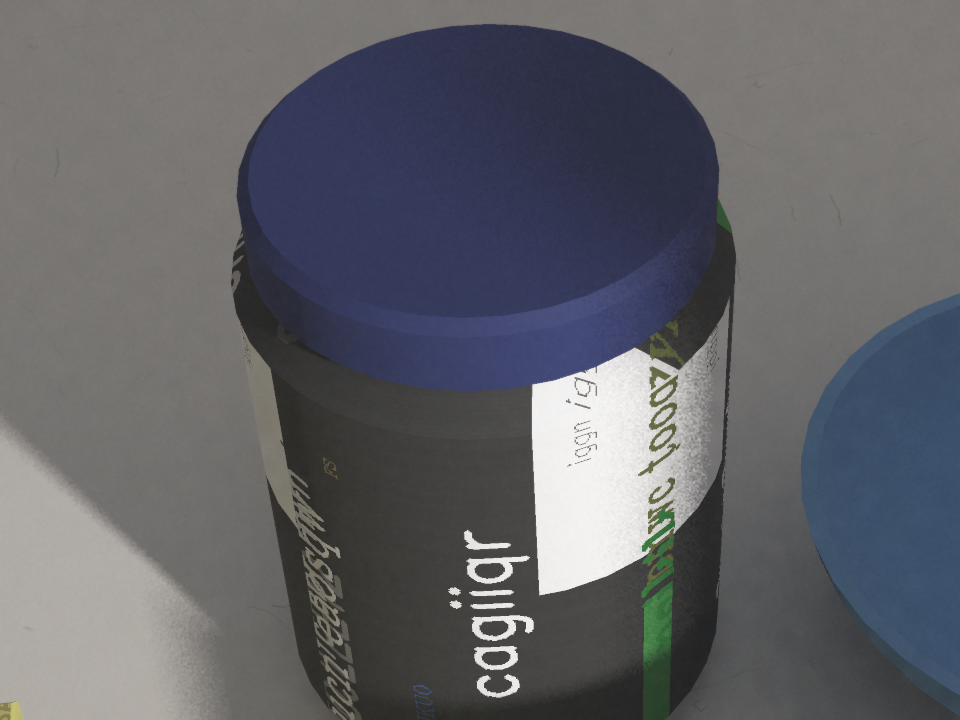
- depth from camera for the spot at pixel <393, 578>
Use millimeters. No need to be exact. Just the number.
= 335
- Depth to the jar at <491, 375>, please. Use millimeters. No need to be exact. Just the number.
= 302
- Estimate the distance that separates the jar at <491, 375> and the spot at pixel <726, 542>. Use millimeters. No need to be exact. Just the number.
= 127
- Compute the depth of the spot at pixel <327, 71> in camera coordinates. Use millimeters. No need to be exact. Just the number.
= 340
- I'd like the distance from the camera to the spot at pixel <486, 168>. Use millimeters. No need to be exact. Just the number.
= 320
